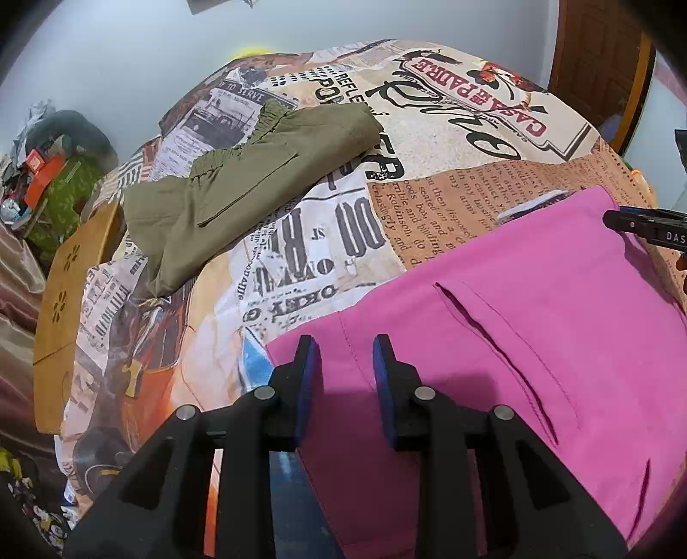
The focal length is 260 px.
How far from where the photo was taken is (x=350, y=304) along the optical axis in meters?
0.15

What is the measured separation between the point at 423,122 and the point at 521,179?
0.418ft

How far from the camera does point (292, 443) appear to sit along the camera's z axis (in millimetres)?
64

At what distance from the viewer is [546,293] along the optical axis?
0.374 ft

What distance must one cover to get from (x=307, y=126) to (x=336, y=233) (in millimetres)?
140

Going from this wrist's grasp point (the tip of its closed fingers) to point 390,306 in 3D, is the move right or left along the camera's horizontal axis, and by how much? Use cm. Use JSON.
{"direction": "right", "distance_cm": 2.3}

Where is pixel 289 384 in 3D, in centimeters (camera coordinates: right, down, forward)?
(-1.9, 3.6, 8.4)

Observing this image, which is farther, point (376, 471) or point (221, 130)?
point (221, 130)

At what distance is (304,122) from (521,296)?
265 mm

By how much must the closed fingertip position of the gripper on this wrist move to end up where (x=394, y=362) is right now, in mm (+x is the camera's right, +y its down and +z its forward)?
(19, -3, -37)

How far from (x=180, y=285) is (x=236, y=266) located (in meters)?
0.09

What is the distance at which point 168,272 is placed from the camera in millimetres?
228

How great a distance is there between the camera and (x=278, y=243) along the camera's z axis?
194mm

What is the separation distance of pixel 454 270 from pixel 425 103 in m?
0.32

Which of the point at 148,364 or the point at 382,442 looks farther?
the point at 148,364

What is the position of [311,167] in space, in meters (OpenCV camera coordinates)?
(-0.028, -0.092, 0.206)

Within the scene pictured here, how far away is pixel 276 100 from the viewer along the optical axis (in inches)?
11.34

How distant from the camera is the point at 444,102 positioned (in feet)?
1.00

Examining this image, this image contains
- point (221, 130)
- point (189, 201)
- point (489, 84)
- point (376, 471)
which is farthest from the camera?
point (221, 130)

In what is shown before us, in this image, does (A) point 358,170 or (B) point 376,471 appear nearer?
(B) point 376,471

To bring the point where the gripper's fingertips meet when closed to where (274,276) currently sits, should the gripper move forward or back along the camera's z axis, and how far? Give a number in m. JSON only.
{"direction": "forward", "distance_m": 0.053}

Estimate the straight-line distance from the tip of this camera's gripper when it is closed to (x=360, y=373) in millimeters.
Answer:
22

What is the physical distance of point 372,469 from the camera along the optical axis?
8.6 centimetres

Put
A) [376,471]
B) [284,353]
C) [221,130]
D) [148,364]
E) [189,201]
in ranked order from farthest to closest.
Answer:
[221,130], [189,201], [148,364], [284,353], [376,471]

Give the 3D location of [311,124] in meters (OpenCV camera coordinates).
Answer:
(-0.035, -0.160, 0.241)

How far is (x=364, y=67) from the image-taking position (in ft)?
1.24

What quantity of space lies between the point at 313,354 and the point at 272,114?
31.1cm
